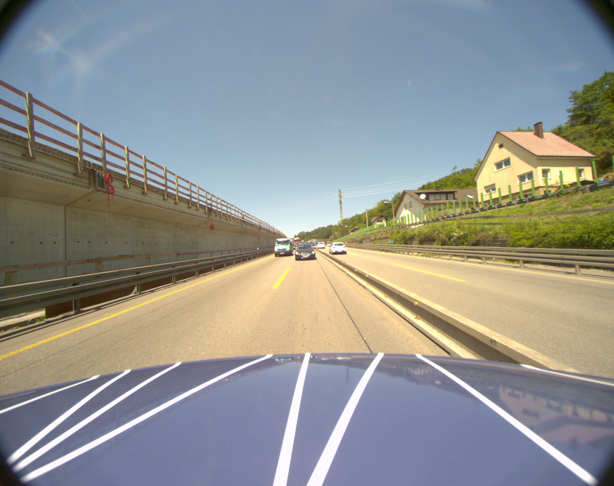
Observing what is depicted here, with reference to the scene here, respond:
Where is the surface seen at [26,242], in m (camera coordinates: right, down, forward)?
(-9.41, -0.10, 7.21)

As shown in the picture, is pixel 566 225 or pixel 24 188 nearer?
pixel 24 188

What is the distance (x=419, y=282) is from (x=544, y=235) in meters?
7.63

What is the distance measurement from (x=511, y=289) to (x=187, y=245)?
1868cm

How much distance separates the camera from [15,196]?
677 centimetres

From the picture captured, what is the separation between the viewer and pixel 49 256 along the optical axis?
7.81m

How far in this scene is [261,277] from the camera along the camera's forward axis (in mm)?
10598

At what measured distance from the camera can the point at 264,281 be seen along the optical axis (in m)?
9.61

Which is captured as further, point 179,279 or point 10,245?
point 179,279

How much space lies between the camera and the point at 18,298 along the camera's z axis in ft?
14.1

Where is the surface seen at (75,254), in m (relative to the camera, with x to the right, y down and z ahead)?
(-9.37, 0.38, 8.67)

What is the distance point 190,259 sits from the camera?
56.2 ft

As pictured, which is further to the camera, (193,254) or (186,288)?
(193,254)

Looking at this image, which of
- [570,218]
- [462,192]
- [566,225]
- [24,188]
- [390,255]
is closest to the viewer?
[24,188]

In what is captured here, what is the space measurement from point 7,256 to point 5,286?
2181mm

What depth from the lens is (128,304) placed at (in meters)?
6.66

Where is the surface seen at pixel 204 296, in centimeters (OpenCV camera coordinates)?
(-343, 170, 714)

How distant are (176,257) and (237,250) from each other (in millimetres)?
11263

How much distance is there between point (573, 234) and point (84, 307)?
1789cm

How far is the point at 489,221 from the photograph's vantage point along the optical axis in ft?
50.4

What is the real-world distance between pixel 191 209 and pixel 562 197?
23770 mm

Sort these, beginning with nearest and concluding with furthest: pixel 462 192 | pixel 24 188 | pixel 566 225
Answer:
pixel 24 188, pixel 566 225, pixel 462 192

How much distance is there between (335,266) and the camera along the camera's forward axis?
13.5 m
